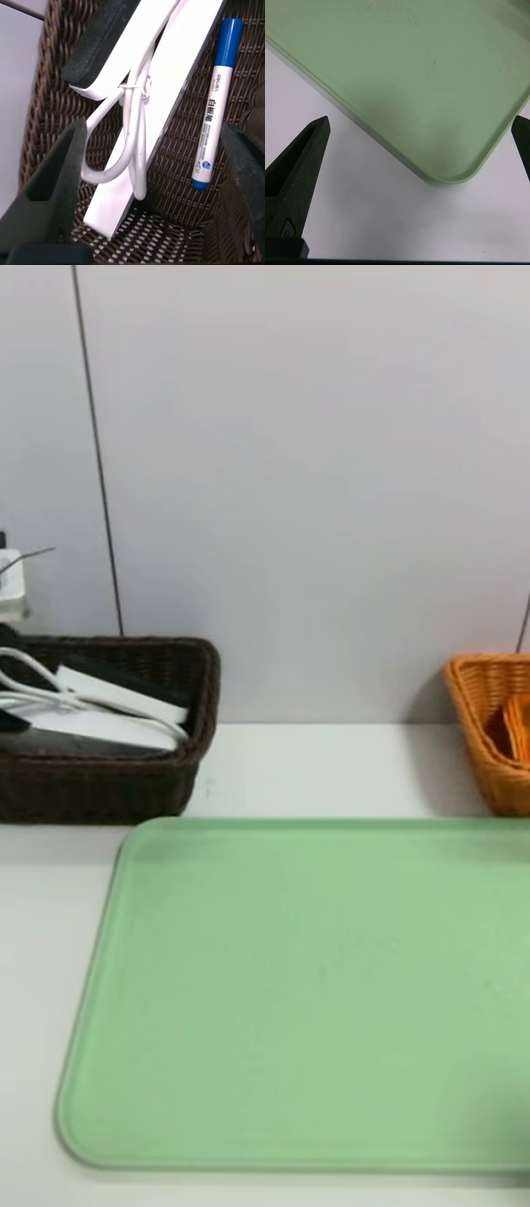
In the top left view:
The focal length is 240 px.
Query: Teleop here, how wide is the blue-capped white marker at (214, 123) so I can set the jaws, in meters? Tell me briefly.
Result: Around 0.016 m, I'd say.
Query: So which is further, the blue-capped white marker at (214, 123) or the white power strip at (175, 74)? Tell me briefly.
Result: The blue-capped white marker lies farther out.
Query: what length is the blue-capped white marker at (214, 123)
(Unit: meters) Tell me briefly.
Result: It's 0.154 m long.
